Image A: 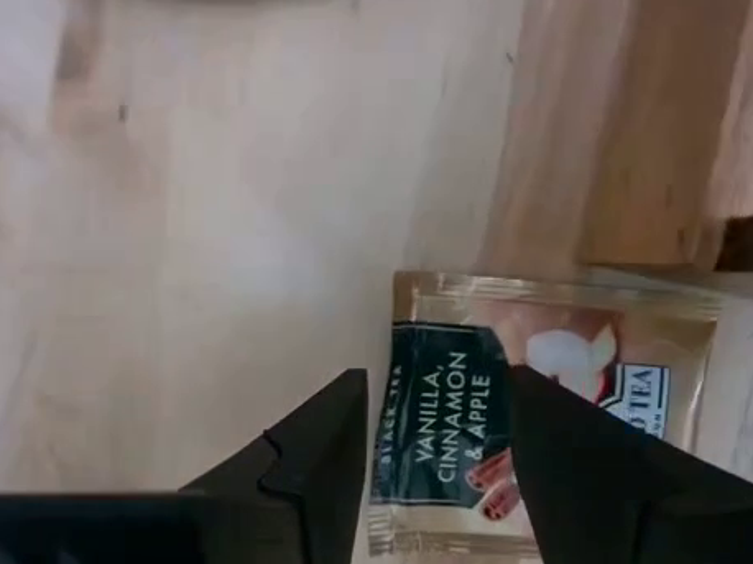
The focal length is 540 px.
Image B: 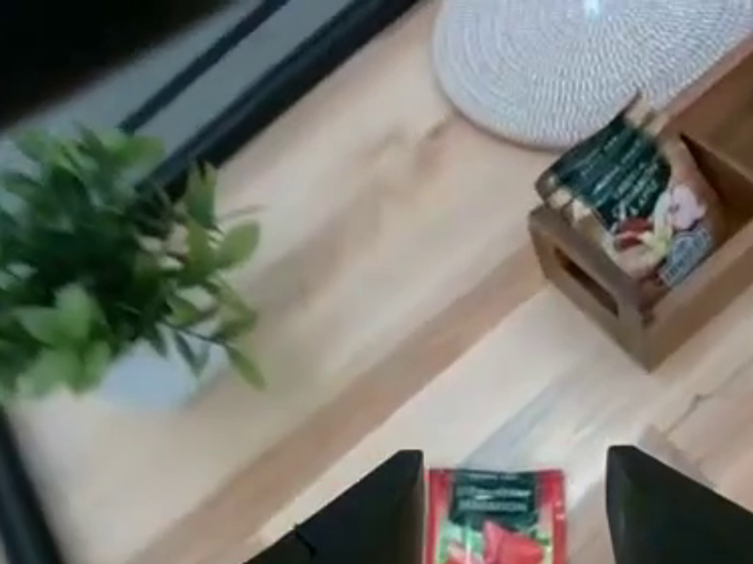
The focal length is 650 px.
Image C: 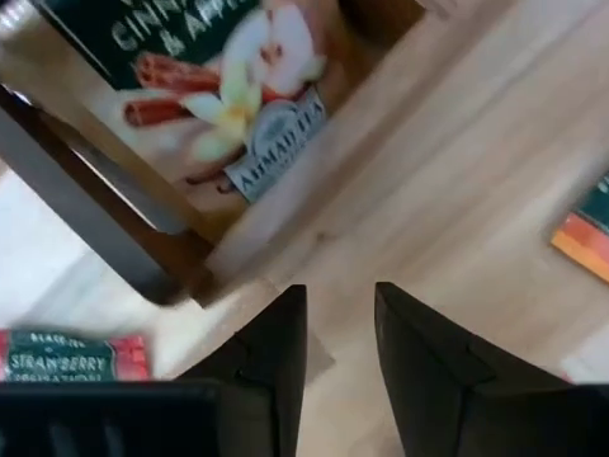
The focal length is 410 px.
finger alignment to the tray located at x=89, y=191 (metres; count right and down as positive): -0.053, -0.035
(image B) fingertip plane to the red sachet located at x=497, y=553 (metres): 0.153
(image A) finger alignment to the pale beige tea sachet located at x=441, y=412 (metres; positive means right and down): 0.001, 0.011
